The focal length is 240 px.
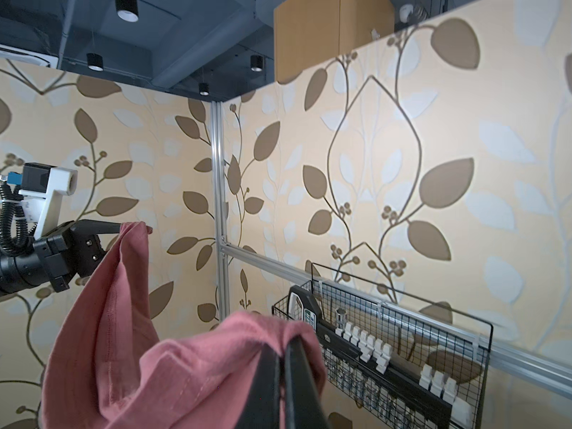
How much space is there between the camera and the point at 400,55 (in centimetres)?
46.1

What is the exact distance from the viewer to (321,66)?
1.905 ft

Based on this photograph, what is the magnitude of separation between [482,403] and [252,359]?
480 millimetres

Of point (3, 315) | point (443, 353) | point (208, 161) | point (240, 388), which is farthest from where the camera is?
point (208, 161)

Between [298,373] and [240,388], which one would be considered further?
[240,388]

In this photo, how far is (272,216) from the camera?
767 millimetres

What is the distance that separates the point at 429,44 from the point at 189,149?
750 millimetres

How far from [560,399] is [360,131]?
0.52 m

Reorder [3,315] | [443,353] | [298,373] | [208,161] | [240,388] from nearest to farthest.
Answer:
[298,373] → [240,388] → [443,353] → [3,315] → [208,161]

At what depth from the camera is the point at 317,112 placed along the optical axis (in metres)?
0.60

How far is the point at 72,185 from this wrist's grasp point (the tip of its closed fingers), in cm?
36.5

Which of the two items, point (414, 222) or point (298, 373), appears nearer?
point (298, 373)

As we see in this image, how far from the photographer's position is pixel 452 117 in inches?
16.46

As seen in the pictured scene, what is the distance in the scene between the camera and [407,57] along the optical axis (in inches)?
17.85

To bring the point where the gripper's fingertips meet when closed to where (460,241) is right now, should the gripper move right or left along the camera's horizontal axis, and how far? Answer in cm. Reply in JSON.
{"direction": "right", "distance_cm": 31.2}

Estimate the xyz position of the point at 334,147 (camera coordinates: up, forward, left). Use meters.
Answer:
(0.153, 0.585, -0.117)

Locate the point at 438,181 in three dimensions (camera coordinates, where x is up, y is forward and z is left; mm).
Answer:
(57, 446, -278)

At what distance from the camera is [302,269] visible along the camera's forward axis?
27.67 inches

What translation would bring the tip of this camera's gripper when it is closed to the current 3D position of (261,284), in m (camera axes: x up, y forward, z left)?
(-0.179, 0.748, 0.083)

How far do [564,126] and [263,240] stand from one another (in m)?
0.69

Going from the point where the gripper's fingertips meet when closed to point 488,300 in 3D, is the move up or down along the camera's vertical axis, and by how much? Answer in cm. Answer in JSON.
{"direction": "down", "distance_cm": 8.8}

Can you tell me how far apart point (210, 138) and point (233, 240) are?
0.38 m

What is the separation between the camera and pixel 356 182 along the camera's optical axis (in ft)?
1.82

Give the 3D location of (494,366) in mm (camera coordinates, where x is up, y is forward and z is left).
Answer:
(-233, 407, -340)

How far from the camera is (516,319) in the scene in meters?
0.40

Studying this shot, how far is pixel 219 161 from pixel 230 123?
0.459 ft

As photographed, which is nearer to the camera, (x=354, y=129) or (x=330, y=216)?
(x=354, y=129)
